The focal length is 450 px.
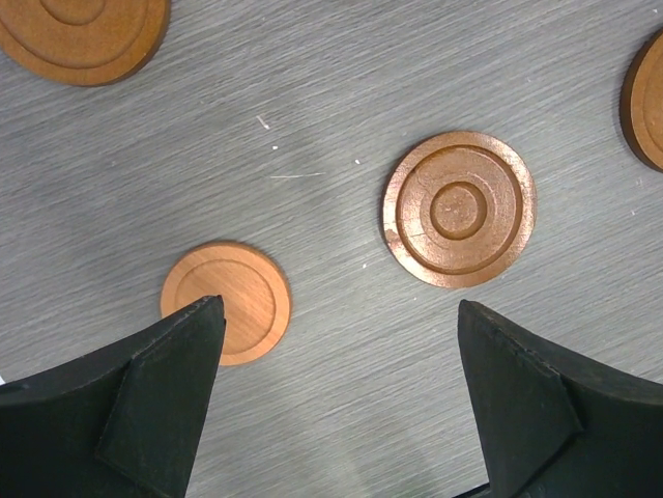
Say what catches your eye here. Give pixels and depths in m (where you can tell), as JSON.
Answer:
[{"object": "ringed coaster", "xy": [459, 206], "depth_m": 0.310}, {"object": "pale coaster", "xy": [226, 302]}]

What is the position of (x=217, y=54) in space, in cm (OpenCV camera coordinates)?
(-7.2, -12.3, 28.5)

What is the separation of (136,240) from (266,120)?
120 millimetres

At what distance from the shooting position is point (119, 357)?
0.306ft

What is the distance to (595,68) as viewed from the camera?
0.982ft

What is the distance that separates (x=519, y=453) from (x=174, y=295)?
26.3 centimetres

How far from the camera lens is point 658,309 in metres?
0.342

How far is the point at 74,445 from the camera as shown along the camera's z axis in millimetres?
69

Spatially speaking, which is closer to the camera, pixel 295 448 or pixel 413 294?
pixel 413 294

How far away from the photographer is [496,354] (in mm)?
110

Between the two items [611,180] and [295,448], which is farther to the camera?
[295,448]

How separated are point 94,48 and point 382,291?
9.48 inches

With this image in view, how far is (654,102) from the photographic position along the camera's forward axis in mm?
298

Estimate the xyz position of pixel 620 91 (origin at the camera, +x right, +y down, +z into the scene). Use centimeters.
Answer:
(20.2, -11.0, 30.4)

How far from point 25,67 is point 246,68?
0.441ft

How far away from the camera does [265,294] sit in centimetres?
31.5

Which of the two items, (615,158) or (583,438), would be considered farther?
(615,158)

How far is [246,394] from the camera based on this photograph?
33.8 cm
